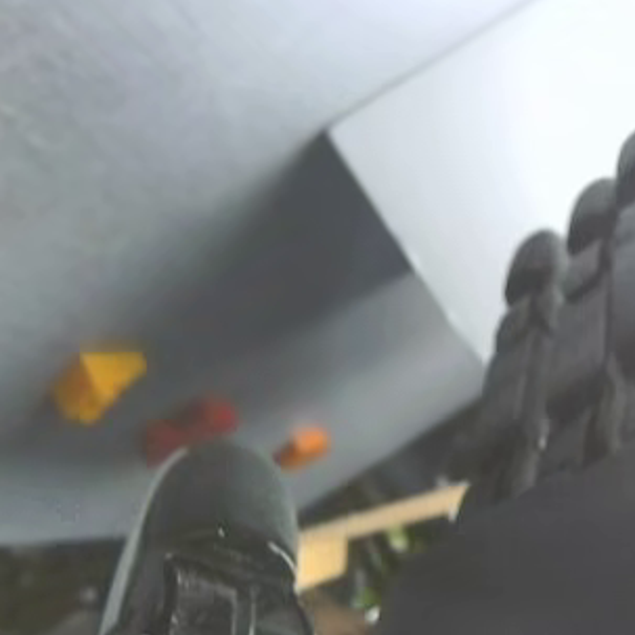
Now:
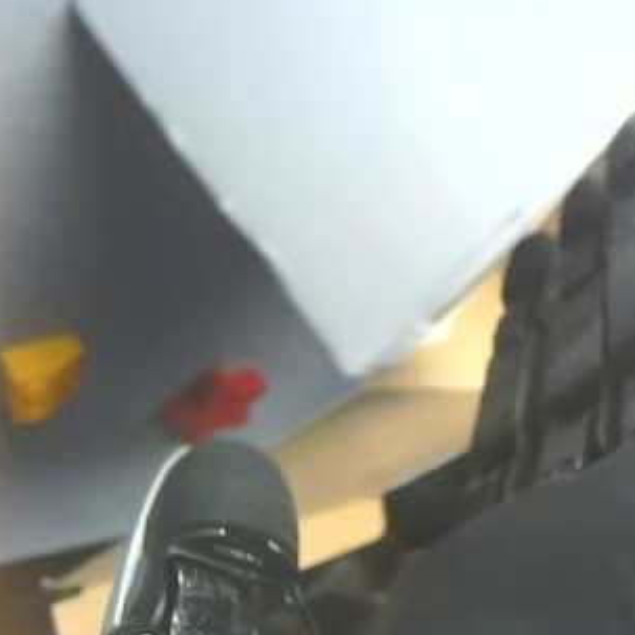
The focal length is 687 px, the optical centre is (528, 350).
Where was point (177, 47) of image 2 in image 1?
[425, 203]
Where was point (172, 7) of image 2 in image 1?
[425, 174]
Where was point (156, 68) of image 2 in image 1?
[404, 210]
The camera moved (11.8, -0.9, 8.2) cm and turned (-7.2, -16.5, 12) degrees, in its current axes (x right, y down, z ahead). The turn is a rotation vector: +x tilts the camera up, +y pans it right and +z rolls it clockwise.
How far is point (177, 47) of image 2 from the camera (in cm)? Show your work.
Match in image 1: (425, 203)
Lens distortion: small
Without the rotation = (425, 203) rotated by (7.2, 16.5, -12) degrees = (584, 116)
Parallax in x = 584 - 177 = 407 px
Pixels from centre = 584 - 528 = 56 px
Depth = (focal length * move right - pixels from centre * move ahead) / parallax = (687 * 11.8 - 56 * 8.2) / 407 = (8106.6 - 459.2) / 407 = 7647.4 / 407 = 18.8 cm
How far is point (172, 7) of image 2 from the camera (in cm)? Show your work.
Match in image 1: (425, 174)
Lens distortion: small
Without the rotation = (425, 174) rotated by (7.2, 16.5, -12) degrees = (578, 86)
Parallax in x = 578 - 172 = 406 px
Pixels from centre = 578 - 528 = 50 px
Depth = (focal length * move right - pixels from centre * move ahead) / parallax = (687 * 11.8 - 50 * 8.2) / 406 = (8106.6 - 410) / 406 = 7696.6 / 406 = 19.0 cm
